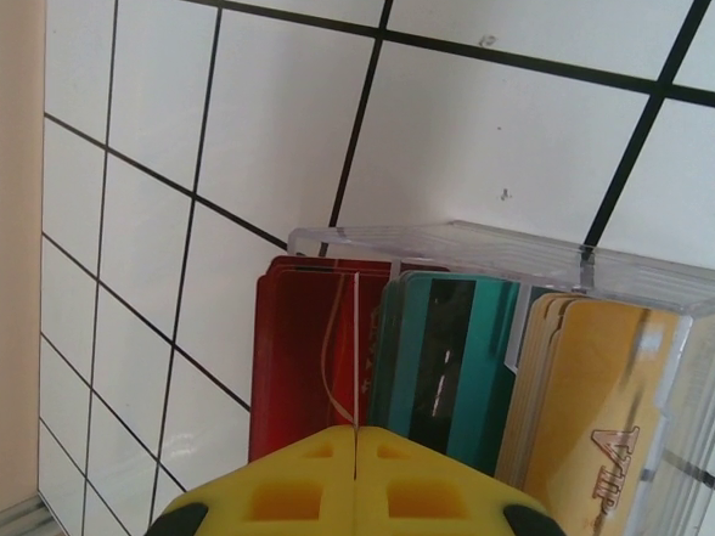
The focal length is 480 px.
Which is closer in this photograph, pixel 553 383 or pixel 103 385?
pixel 553 383

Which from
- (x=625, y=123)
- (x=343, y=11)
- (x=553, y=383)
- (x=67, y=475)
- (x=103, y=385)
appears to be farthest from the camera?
(x=67, y=475)

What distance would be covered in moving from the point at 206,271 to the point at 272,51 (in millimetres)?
124

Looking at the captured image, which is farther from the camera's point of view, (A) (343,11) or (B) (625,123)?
(A) (343,11)

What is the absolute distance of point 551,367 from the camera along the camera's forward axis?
0.396ft

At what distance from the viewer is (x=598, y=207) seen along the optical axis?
0.489ft

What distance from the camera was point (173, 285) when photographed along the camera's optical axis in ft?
0.965

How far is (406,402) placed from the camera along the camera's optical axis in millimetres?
132

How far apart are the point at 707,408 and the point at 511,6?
136mm

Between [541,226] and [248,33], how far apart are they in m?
0.164

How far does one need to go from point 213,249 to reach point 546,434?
7.85 inches

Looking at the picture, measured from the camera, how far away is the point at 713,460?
0.459ft

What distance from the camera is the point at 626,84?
141 mm

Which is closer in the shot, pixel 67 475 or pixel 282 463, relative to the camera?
pixel 282 463

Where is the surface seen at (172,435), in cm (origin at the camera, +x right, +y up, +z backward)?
(-12.6, -11.4, -32.1)

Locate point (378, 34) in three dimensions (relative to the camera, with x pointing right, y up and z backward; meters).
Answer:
(0.008, 0.090, -0.187)

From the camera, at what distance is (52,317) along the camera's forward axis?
41.5 centimetres

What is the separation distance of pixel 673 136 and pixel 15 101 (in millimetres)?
445

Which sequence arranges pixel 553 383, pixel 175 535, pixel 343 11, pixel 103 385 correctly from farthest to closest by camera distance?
pixel 103 385 > pixel 343 11 > pixel 553 383 > pixel 175 535

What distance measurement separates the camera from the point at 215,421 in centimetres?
28.7

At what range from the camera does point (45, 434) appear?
46.9 cm

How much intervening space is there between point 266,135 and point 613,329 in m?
0.173

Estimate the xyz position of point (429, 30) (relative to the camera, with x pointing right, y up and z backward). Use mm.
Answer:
(26, 85, -174)
